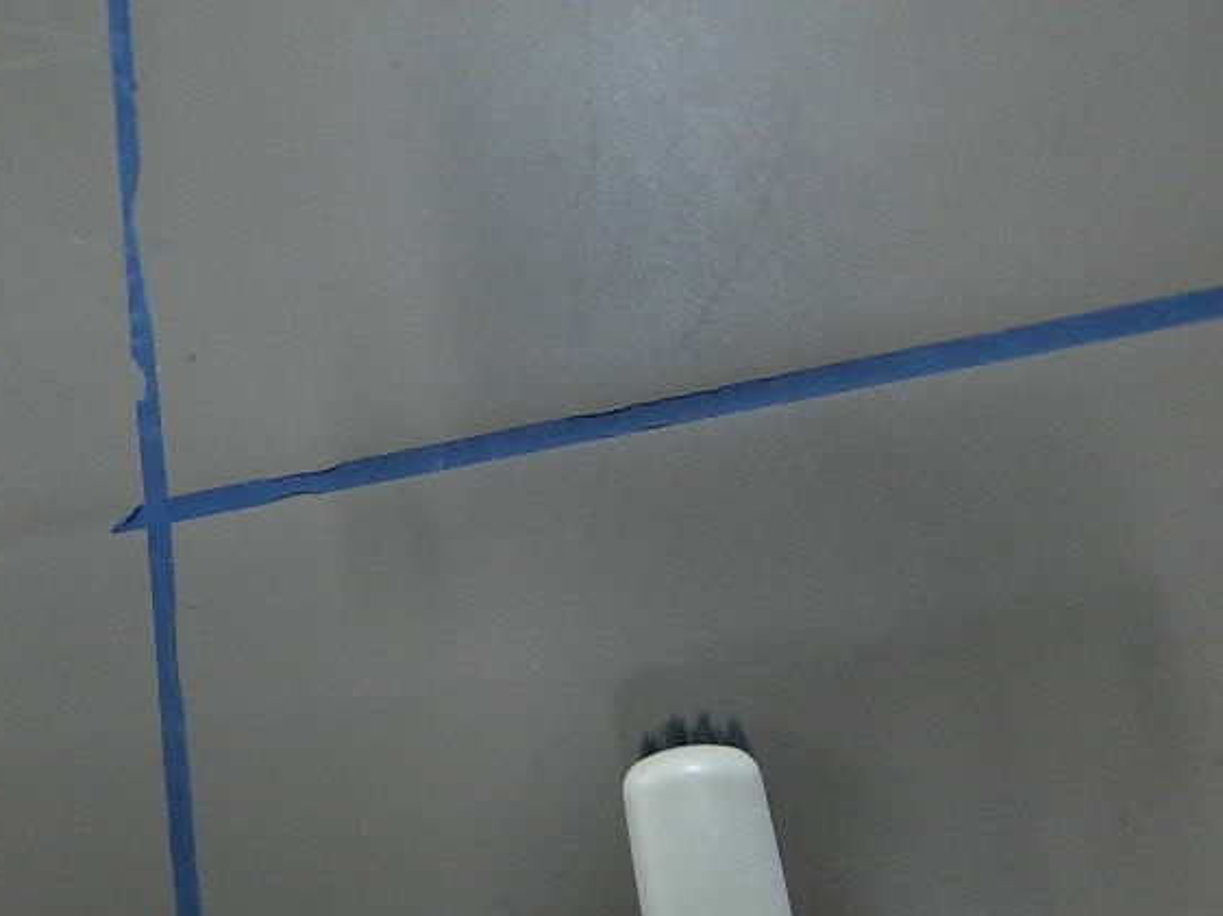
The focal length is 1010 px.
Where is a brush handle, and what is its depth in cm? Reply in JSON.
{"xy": [712, 893], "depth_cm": 27.4}
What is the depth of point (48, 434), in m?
0.40
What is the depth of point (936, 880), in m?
0.31
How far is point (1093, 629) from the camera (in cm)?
31.2
